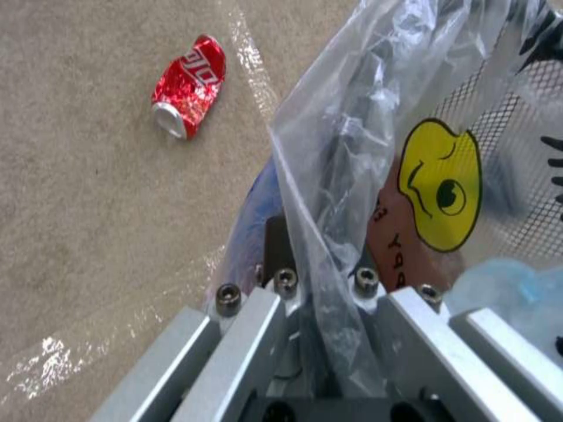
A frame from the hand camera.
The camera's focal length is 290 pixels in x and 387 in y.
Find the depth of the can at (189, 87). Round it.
43 cm

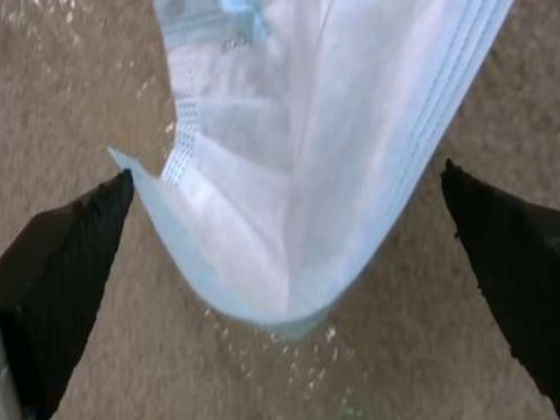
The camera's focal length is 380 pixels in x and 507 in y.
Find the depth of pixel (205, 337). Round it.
16 cm

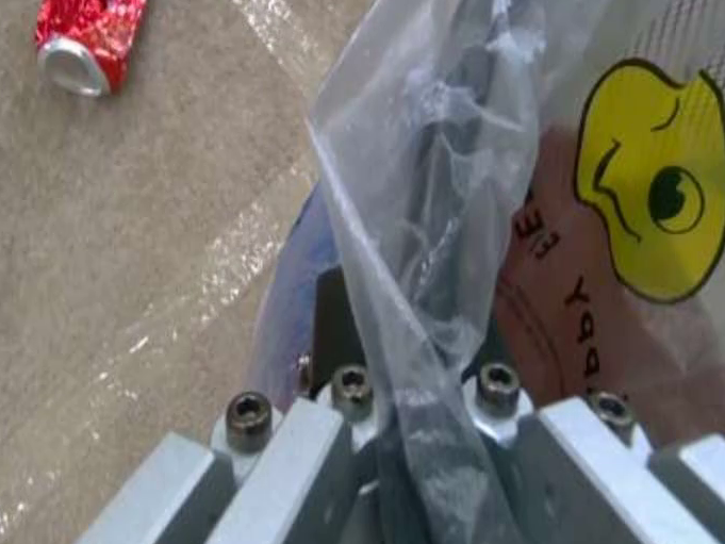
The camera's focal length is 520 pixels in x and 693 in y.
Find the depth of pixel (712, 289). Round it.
19 cm

